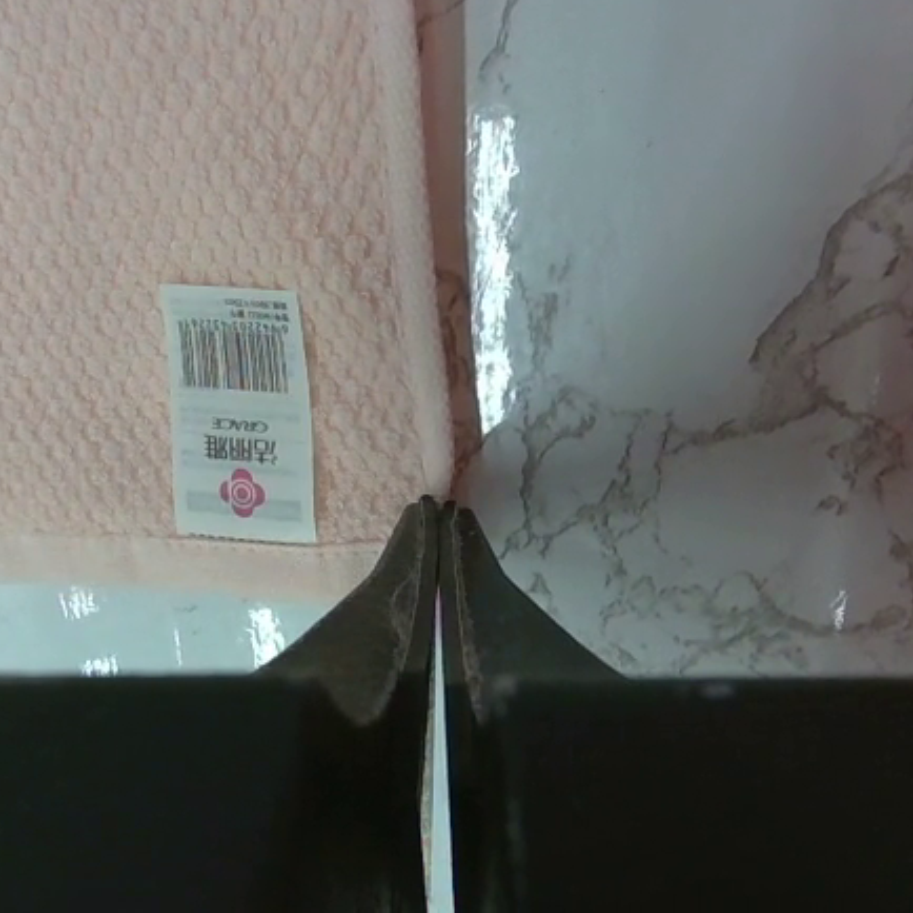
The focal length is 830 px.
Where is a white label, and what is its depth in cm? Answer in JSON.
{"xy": [236, 339], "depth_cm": 15.1}
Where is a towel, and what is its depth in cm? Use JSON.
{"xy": [59, 112], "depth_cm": 14.9}
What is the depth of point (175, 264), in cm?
15.0
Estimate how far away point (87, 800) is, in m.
0.031
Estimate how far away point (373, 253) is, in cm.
14.0
